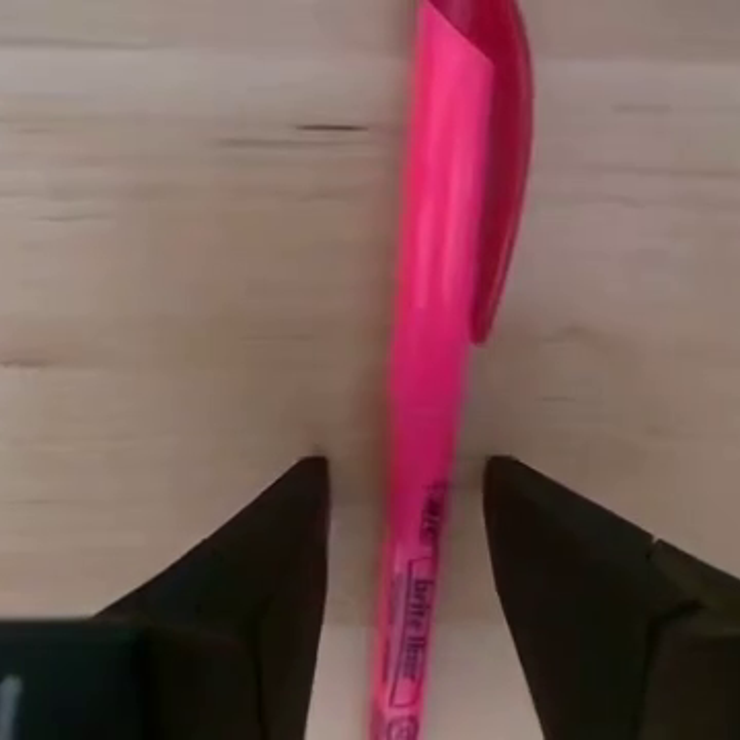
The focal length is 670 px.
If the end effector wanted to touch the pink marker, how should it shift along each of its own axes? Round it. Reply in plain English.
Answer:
The fingertips need to go 1 cm to the right, 6 cm up and 0 cm forward.
